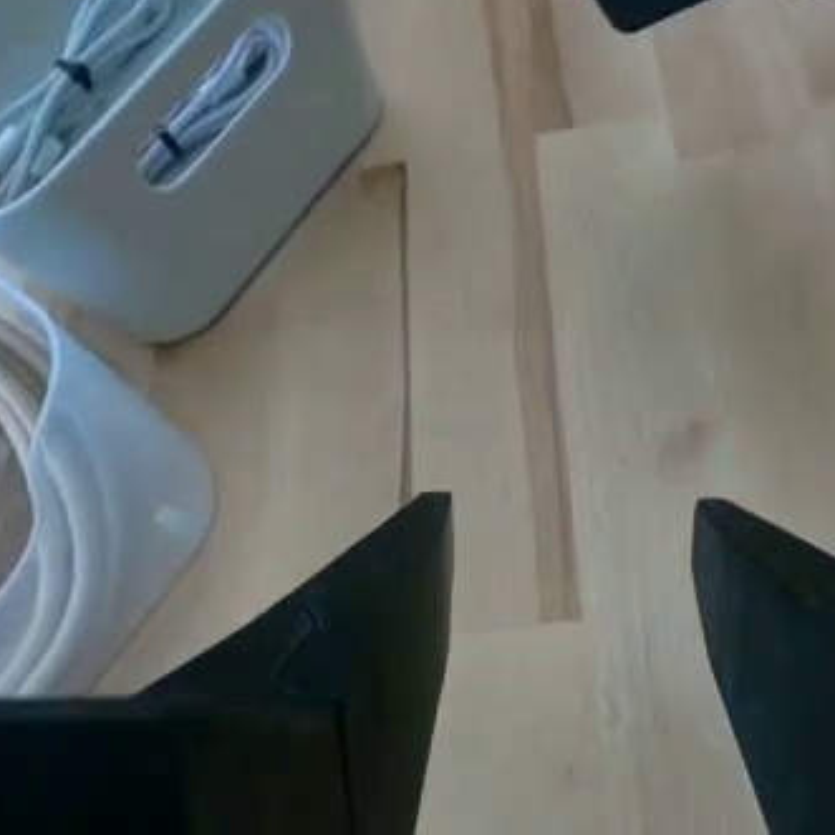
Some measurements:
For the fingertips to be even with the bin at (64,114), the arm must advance 22 cm.
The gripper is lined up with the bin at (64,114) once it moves 17 cm to the left and 5 cm up.
